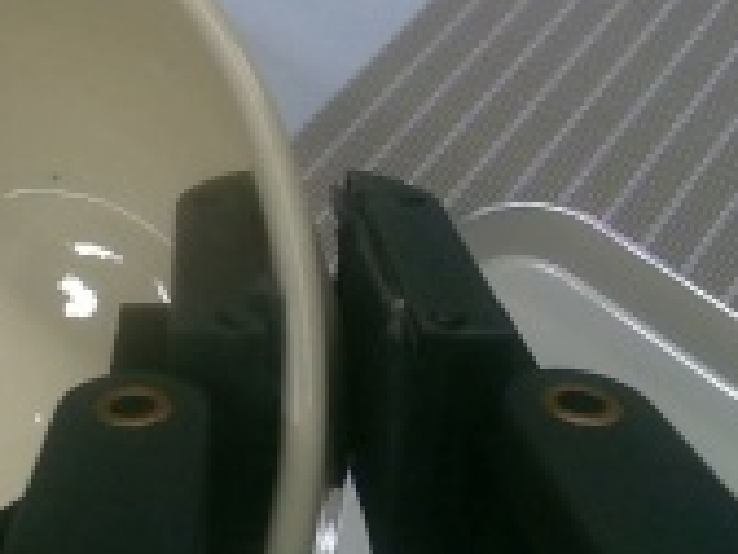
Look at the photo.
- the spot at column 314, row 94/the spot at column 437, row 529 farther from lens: spot at column 314, row 94
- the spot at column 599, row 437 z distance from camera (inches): 2.8
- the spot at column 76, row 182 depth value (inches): 6.1
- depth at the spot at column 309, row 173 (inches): 11.5
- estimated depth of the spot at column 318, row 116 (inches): 11.9
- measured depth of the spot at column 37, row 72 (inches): 5.5
